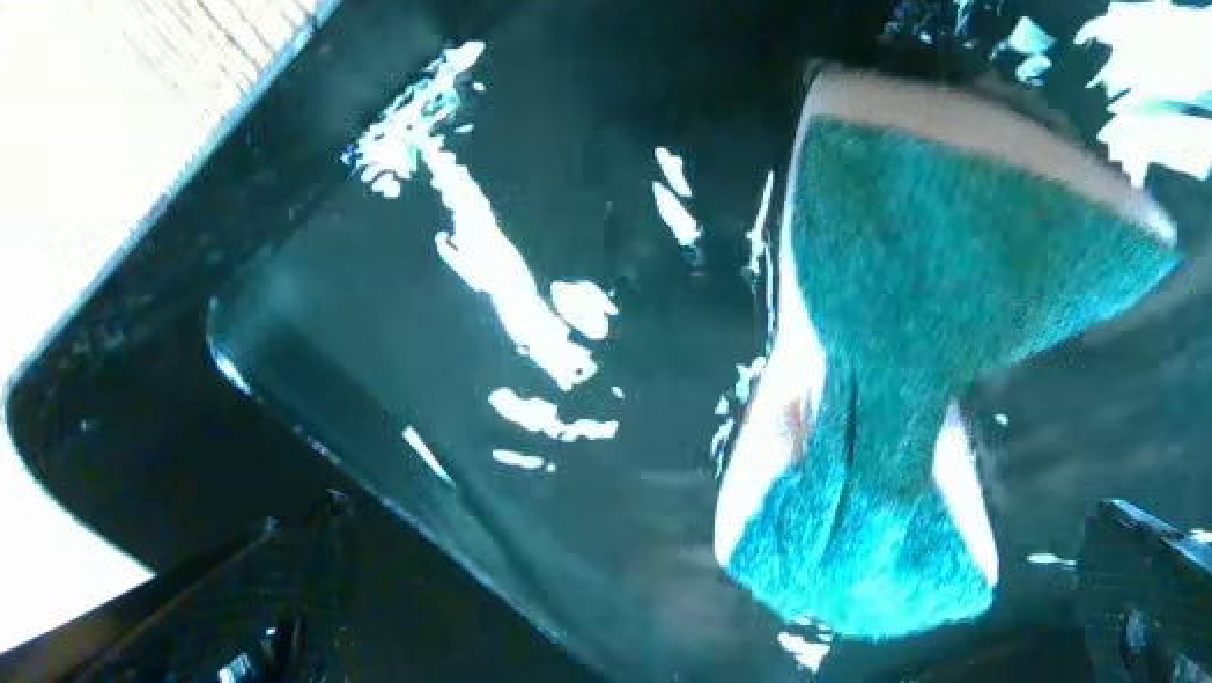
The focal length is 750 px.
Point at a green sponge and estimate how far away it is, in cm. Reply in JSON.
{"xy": [947, 290], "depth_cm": 10.4}
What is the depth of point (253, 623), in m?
0.07
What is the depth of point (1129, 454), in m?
0.14
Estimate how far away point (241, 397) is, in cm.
16.7
